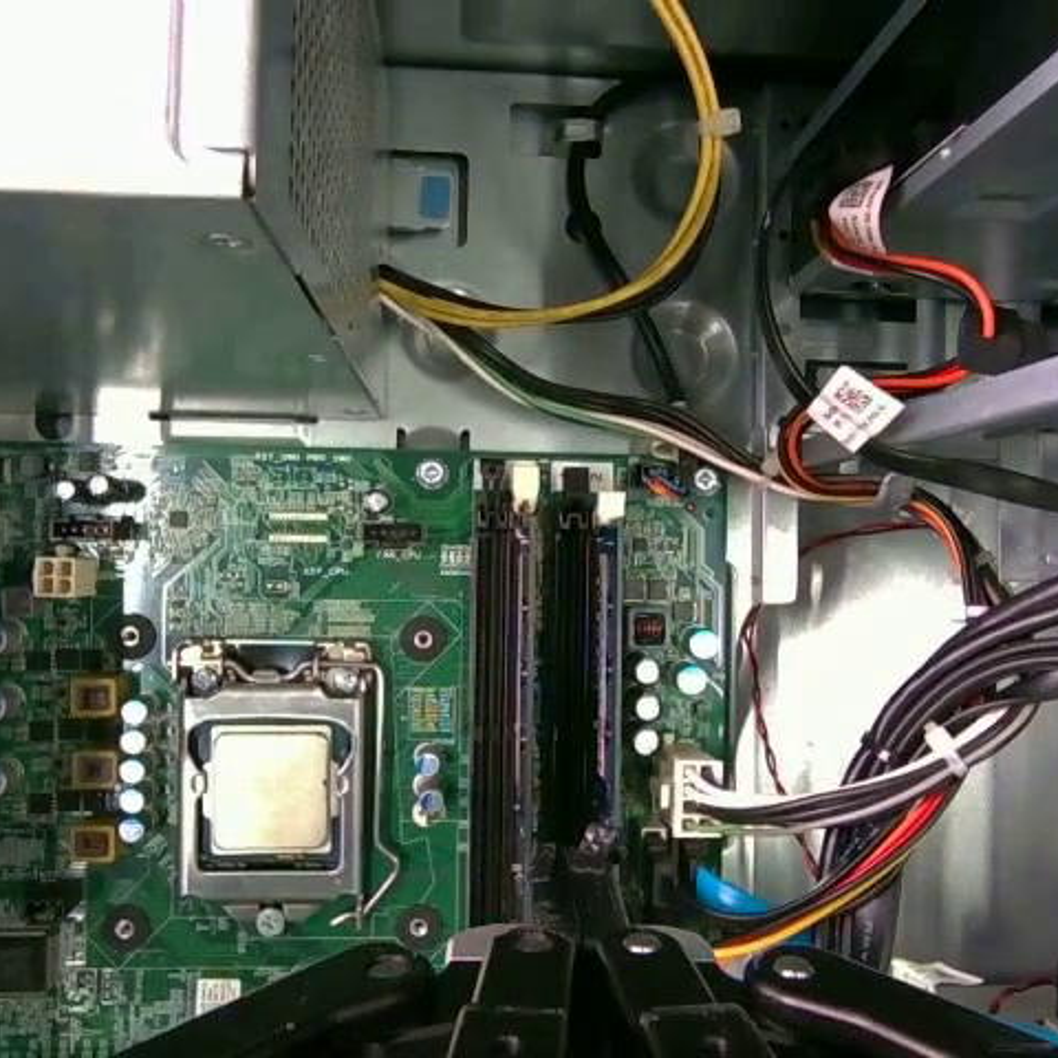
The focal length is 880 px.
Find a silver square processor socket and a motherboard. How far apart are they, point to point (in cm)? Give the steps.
Silver square processor socket: pixel (267, 803), depth ~ 22.1 cm
Motherboard: pixel (184, 721), depth ~ 22.0 cm
Difference in the image plane ~ 3.0 cm
Depth difference = 22.1 - 22.0 = 0.1 cm
Straight-line distance = sqrt(difference in the image plane**2 + depth difference**2) = sqrt(3.0**2 + 0.1**2) = 3.0 cm
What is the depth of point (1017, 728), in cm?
17.9
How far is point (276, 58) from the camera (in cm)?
9.8
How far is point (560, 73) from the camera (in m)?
0.247
